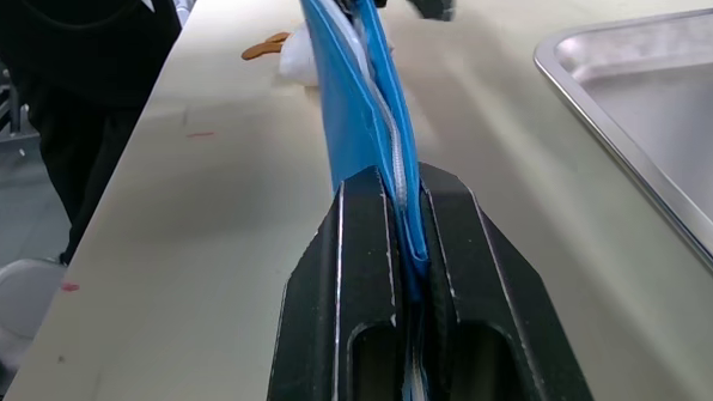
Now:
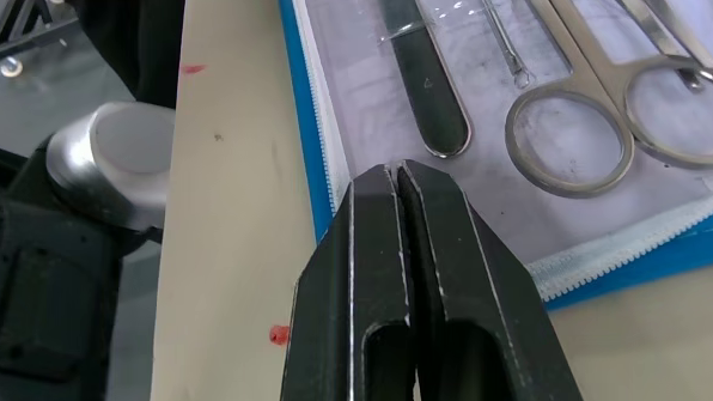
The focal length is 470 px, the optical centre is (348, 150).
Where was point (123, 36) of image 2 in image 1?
[77, 166]
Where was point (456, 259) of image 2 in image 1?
on the gripper
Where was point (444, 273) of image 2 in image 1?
on the gripper
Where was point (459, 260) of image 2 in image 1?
on the gripper
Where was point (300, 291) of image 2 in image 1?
on the gripper
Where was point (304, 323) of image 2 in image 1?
on the gripper
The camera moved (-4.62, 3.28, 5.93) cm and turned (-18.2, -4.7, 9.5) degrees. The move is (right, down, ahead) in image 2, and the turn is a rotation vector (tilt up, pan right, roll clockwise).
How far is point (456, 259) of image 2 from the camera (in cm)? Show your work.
In image 1: it moves with the camera, so can't triangulate
Depth: about 6.3 cm
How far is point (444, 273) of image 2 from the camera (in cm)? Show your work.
In image 1: it moves with the camera, so can't triangulate
Depth: about 6.1 cm
